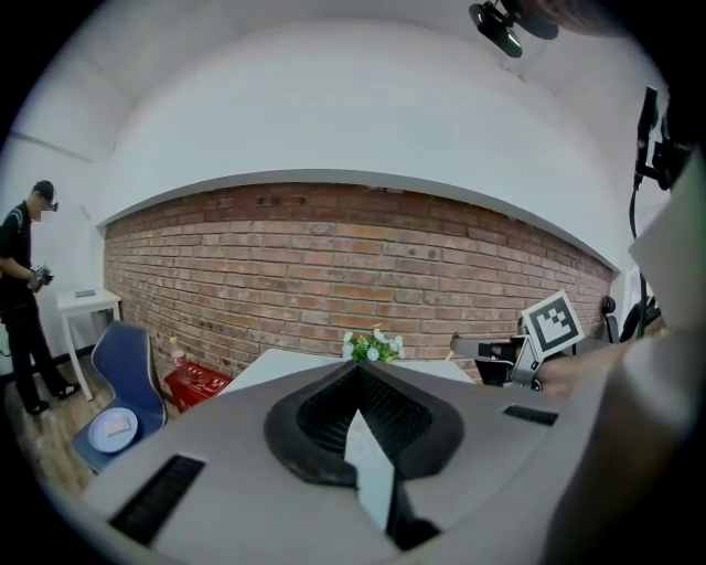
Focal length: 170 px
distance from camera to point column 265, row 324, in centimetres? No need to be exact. 64 centimetres
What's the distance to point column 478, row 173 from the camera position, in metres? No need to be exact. 0.45 metres
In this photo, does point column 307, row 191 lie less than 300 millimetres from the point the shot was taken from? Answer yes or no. no
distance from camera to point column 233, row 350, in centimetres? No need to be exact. 65 centimetres
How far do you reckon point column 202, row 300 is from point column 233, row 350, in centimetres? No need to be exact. 29 centimetres
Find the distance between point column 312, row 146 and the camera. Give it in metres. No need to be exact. 0.46 metres
